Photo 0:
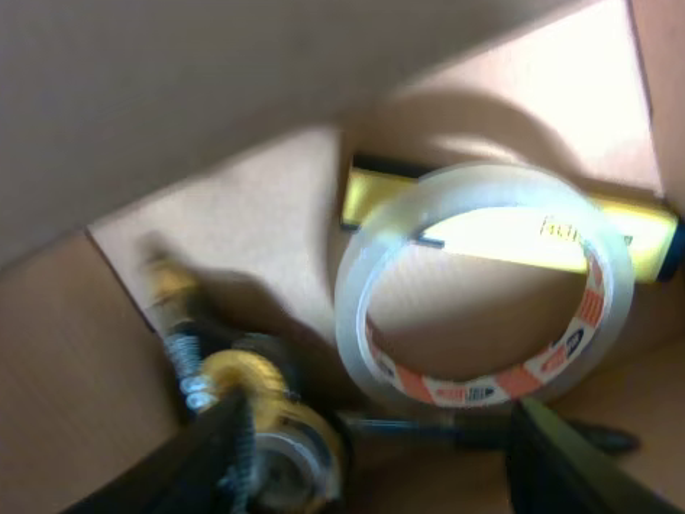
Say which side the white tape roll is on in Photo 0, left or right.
Right

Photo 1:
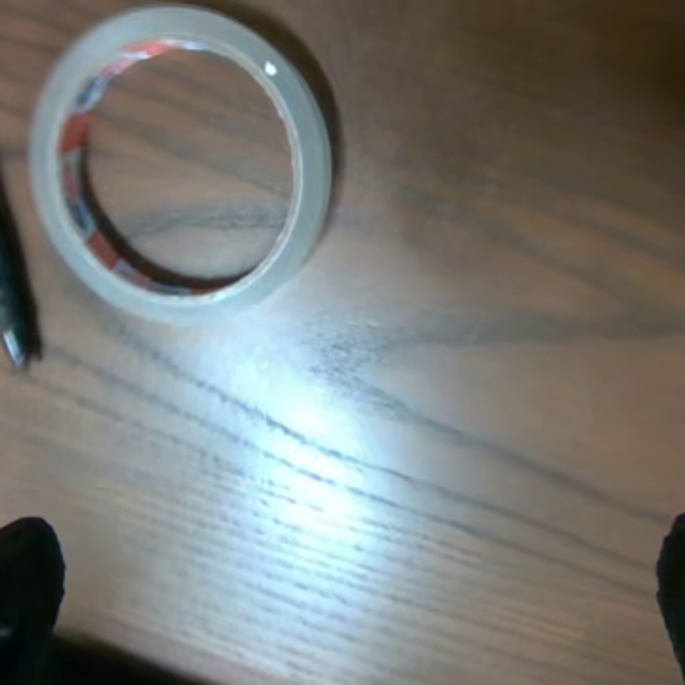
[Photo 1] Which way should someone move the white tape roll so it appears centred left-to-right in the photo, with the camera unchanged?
Right

